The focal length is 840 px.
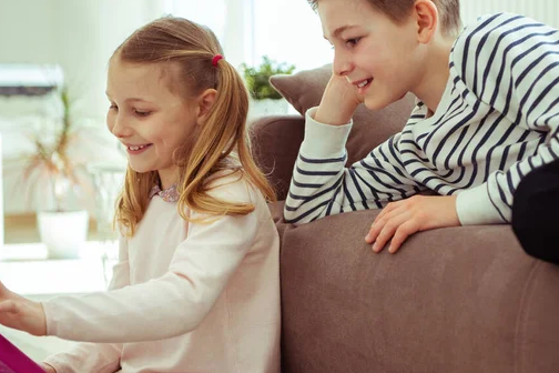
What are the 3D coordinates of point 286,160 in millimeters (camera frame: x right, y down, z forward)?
(14, -50, 1616)

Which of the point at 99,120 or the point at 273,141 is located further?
the point at 99,120

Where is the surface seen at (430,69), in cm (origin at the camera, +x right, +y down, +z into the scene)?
(23, -18, 127)

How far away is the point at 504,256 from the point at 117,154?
428cm

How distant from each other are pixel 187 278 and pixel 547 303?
17.8 inches

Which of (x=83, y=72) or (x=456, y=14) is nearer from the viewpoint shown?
(x=456, y=14)

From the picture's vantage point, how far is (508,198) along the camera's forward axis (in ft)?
3.20

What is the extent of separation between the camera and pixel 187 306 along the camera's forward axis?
3.36ft

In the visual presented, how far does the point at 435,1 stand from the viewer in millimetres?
1269

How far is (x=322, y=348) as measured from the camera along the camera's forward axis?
1149 mm

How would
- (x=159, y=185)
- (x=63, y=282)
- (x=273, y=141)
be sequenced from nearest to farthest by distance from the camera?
(x=159, y=185) < (x=273, y=141) < (x=63, y=282)

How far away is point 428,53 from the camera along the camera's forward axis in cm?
126

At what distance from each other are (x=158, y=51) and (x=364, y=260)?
0.43m

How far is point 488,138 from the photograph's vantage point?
1.15 metres

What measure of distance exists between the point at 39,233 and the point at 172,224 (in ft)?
12.1

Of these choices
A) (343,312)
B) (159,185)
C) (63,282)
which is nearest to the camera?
(343,312)

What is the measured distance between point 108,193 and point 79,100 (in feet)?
3.89

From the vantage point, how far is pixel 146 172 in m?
1.31

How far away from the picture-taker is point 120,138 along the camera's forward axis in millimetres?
1208

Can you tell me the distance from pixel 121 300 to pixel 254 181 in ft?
1.00

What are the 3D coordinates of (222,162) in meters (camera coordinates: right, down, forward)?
(-0.08, -0.03, 1.22)

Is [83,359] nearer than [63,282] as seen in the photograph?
Yes

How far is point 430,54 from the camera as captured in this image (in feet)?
4.14
